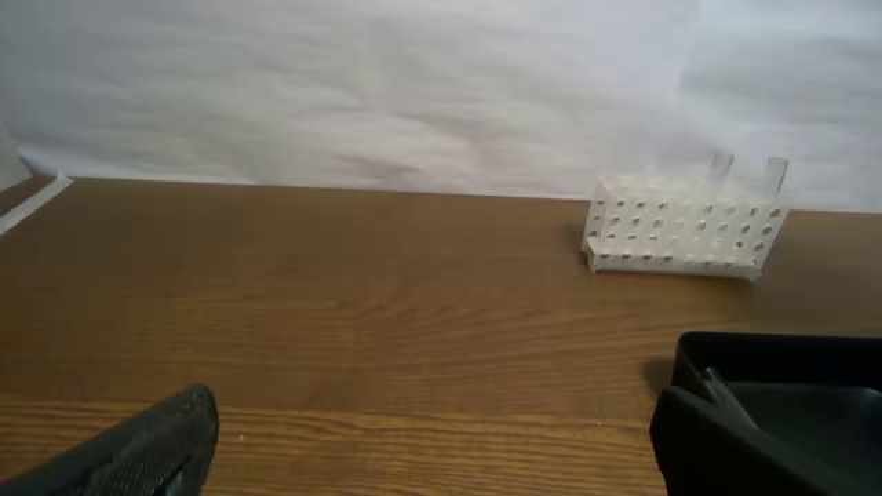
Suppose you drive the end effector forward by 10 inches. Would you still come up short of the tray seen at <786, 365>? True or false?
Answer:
false
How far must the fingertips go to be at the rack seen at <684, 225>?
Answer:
17.3 inches
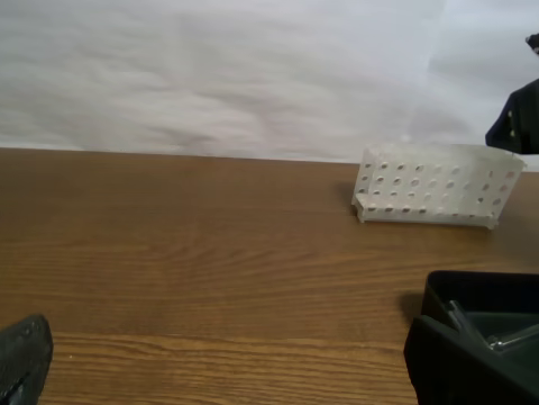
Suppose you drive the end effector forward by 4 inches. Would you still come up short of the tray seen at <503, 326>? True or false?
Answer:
true
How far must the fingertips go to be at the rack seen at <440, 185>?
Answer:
17.4 inches
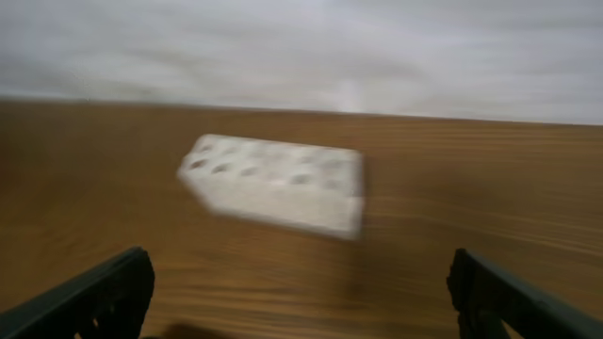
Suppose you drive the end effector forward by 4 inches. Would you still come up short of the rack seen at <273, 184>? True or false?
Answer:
true
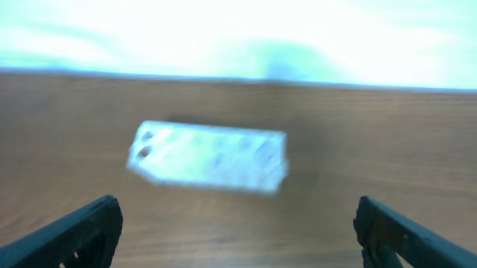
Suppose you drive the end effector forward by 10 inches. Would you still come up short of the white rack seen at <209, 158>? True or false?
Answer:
false
